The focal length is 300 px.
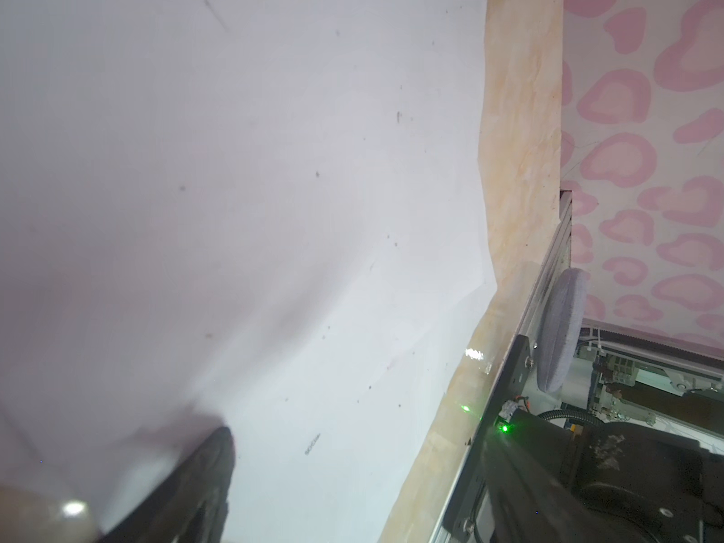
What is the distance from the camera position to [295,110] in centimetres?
8.9

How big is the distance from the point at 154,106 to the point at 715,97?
0.469m

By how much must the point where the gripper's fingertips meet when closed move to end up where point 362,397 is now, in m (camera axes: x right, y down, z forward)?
(0.002, 0.005, 0.050)

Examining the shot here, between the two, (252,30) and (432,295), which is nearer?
(252,30)

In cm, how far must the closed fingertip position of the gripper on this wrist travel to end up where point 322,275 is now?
5.3

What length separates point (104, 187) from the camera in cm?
6.2

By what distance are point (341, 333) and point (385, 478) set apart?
0.342 ft

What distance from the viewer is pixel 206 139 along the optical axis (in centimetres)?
7.3

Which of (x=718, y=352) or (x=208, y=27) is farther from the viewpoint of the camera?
(x=718, y=352)

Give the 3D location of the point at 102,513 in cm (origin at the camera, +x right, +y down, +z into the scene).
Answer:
(-6.3, 5.5, 7.3)

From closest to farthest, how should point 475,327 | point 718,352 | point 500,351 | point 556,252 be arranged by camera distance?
point 475,327, point 500,351, point 556,252, point 718,352

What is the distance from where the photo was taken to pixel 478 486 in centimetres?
29.3

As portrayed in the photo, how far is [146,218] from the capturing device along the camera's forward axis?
68mm

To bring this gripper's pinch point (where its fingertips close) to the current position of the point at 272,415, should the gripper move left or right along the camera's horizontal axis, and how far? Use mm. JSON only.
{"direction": "left", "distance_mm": 29}

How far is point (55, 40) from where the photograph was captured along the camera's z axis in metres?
0.053

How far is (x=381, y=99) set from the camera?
0.373 ft

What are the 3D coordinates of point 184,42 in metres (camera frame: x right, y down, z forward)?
(-0.039, -0.047, 0.066)

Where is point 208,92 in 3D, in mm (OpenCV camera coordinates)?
(-37, -40, 72)

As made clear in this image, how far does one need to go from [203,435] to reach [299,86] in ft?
0.326

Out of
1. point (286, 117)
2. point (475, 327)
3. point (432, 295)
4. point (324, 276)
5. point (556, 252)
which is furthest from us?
point (556, 252)

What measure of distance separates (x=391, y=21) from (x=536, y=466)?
13.7 centimetres

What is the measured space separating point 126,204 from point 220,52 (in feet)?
0.131

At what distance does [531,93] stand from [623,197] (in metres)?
0.278

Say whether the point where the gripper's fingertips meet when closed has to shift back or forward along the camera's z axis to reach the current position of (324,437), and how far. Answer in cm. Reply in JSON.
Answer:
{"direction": "forward", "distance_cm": 3.5}

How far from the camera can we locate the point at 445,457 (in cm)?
24.5

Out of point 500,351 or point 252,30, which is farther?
point 500,351

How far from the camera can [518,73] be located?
0.210 meters
